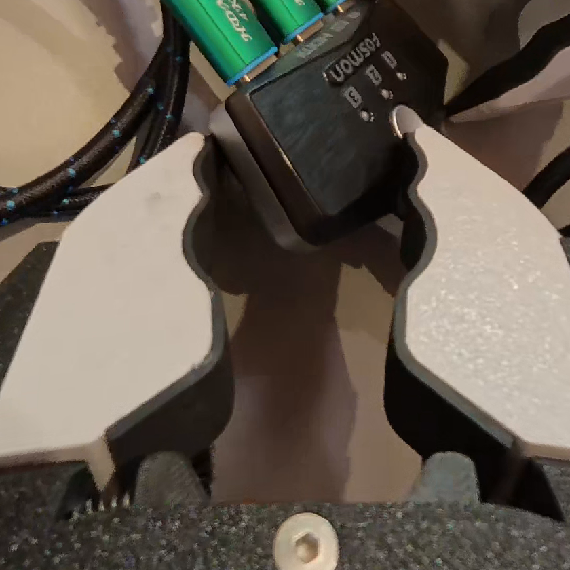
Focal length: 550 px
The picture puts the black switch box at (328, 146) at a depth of 4.8 inches.
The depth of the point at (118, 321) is 3.2 inches.
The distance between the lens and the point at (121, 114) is 5.3 inches.
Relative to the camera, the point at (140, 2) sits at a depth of 5.6 inches.
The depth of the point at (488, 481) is 2.8 inches.
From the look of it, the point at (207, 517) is 2.3 inches from the camera.
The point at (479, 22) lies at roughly 7.9 inches from the camera.
